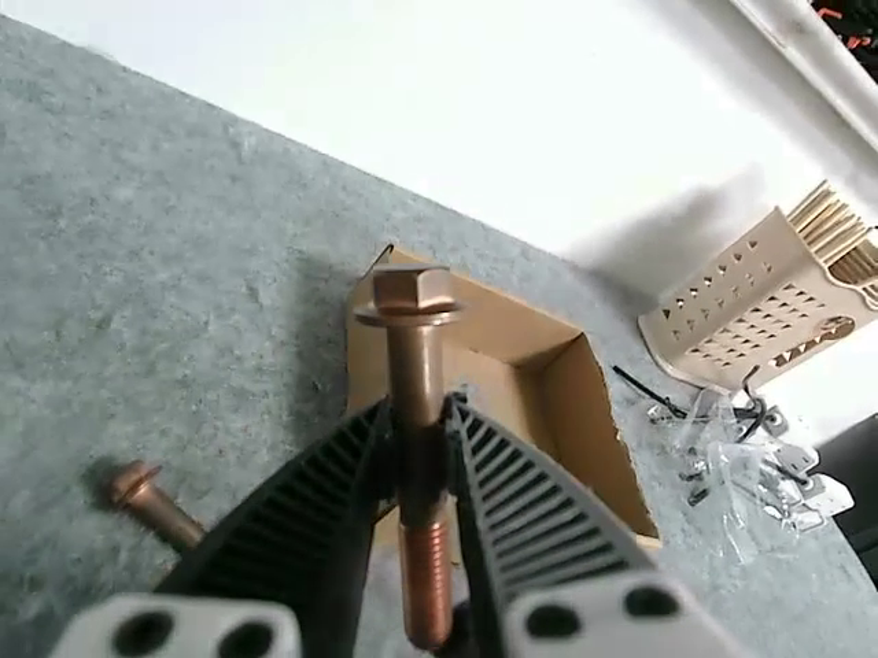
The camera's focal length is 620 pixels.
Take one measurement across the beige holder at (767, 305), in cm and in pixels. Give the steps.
Physical span ≈ 12.3 cm
Edge pixels: (731, 244), (799, 360)
Span in pixels = √((799 - 731)² + (360 - 244)²) = 134 px
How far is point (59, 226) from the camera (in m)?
0.279
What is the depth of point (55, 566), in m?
0.197
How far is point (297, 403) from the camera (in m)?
0.294
